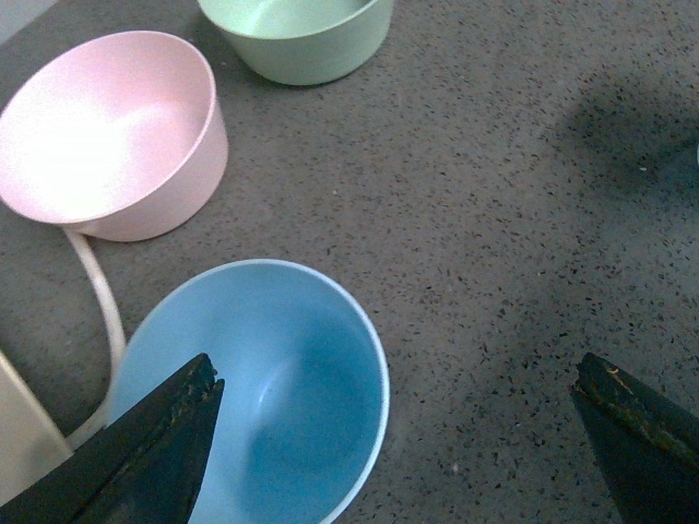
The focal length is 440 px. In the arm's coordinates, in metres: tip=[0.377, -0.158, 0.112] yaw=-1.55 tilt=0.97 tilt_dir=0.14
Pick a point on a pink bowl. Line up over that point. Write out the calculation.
Pink bowl: pixel (115, 142)
Where the gripper would land: (406, 405)
Error right in the image ≈ -0.172 m
Error up in the image ≈ 0.157 m
Image right, in the arm's axes = (cos(yaw), sin(yaw)) = (cos(-1.55), sin(-1.55)) = (0.021, -1.000)
Image up, in the arm's axes = (-sin(yaw), cos(yaw)) = (1.000, 0.021)
Move = error right × image right + error up × image up = -0.172 × (0.021, -1.000) + 0.157 × (1.000, 0.021) = (0.153, 0.175) m
New position = tip + move = (0.377, -0.158) + (0.153, 0.175) = (0.530, 0.017) m
Length of the move = √(0.153² + 0.175²) = 0.232 m
Lined up already (within 0.02 m)? 0.232 ≥ 0.02, so no
